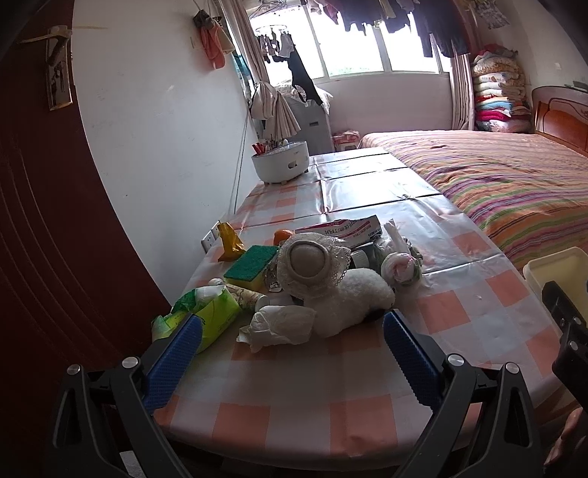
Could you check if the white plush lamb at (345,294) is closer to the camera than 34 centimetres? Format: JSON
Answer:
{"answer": true}
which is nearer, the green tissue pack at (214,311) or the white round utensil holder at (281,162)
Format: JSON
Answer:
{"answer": "green tissue pack"}
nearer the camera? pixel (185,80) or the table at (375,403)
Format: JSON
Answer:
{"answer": "table at (375,403)"}
